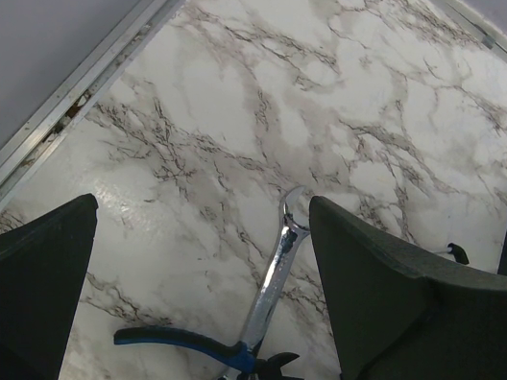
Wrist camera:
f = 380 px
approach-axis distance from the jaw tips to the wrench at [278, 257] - 6.8 cm
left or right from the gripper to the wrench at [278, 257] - Right
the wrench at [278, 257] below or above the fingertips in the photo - Below
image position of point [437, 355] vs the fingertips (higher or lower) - Lower
